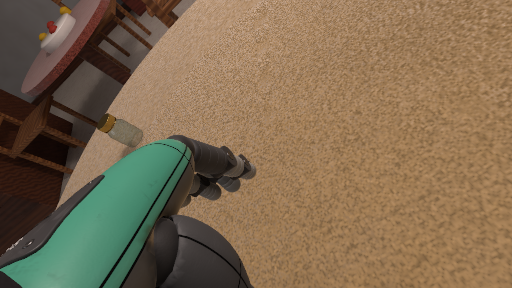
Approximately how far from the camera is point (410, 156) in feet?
1.043

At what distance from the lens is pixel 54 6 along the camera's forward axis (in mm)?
3854

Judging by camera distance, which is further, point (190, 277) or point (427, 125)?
point (427, 125)

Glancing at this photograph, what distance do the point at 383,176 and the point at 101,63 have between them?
2495 mm

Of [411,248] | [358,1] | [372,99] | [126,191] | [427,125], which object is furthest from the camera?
[358,1]

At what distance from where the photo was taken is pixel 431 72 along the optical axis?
347 mm

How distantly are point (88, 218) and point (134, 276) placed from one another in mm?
21

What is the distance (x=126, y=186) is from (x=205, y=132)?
46.4cm

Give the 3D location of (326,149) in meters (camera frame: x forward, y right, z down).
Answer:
(0.383, 0.095, 0.007)

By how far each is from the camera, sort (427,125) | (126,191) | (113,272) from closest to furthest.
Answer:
(113,272)
(126,191)
(427,125)

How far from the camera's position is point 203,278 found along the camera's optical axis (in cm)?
9.3

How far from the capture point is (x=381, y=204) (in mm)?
313

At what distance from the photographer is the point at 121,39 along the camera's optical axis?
3746mm

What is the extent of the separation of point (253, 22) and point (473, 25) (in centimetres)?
41.4

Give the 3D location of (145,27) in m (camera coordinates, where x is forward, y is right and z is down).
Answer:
(3.140, -1.218, -1.284)

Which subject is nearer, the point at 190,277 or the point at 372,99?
the point at 190,277

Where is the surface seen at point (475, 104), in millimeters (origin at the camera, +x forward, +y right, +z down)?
(304, 234, -42)

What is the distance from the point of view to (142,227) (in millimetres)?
85

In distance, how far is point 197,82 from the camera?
2.151 ft

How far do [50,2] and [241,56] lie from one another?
14.897 ft

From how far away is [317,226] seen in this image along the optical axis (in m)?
0.343

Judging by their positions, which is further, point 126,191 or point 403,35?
point 403,35

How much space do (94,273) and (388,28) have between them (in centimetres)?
46.0
